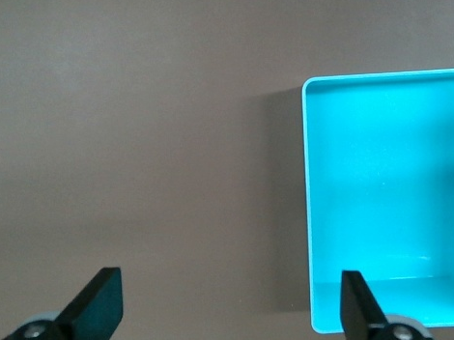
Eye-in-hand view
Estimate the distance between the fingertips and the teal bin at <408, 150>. 429 millimetres, roughly.
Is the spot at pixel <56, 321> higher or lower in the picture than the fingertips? The spot at pixel <56, 321> is lower in the picture.
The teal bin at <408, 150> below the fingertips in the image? No.
